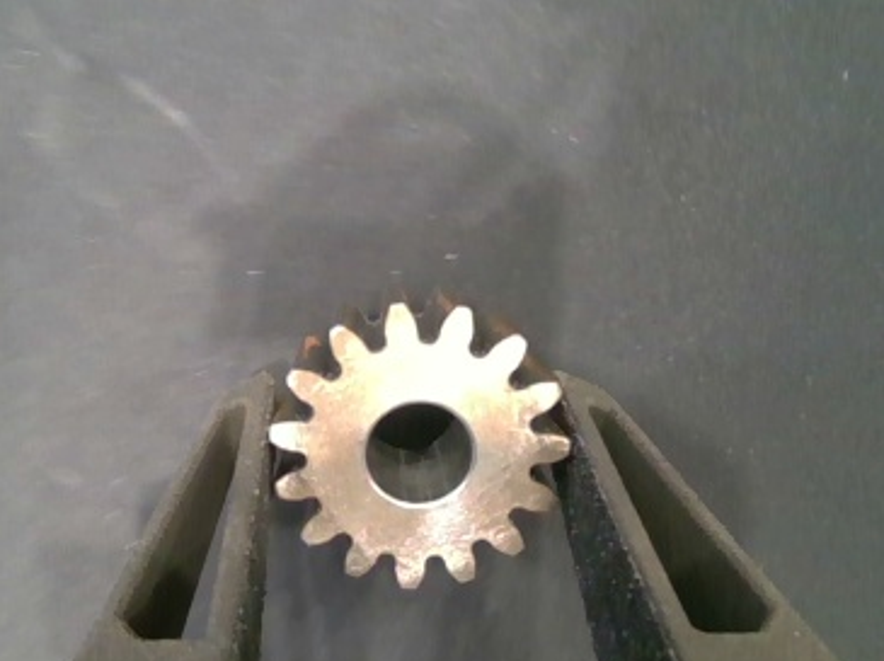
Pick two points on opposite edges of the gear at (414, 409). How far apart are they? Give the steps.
Actual size ~ 3.7 cm
Edges: (400, 302), (434, 554)
Size in the image = sqrt((434 - 400)**2 + (554 - 302)**2) = 254 px
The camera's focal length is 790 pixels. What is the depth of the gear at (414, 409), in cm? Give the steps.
Depth = focal length * actual size / size in the image = 790 * 3.7 / 254 = 11.5 cm
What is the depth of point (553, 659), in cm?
15.4
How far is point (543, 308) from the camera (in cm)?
13.6
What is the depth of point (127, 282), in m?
0.141
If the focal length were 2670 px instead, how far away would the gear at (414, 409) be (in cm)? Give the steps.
Depth = focal length * actual size / size in the image = 2670 * 3.7 / 254 = 38.9 cm
